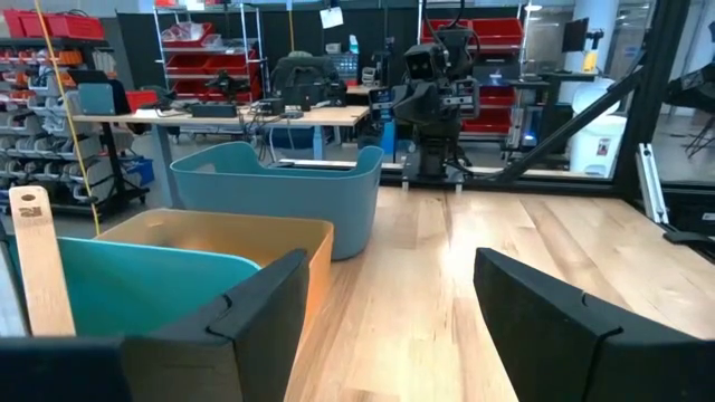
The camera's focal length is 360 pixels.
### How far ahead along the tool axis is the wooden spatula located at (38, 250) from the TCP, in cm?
12.8 cm.

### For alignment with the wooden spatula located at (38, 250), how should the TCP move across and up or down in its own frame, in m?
Left by 0.237 m and down by 0.061 m.

